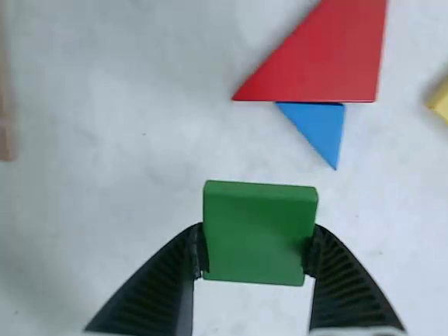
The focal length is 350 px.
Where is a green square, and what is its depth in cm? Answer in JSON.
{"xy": [259, 232], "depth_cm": 12.4}
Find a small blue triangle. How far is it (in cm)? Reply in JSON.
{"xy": [318, 129], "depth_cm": 17.2}
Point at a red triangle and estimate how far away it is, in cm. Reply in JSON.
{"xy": [329, 54], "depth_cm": 15.9}
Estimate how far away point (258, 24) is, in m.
0.156
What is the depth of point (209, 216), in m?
0.122
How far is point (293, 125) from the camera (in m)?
0.175
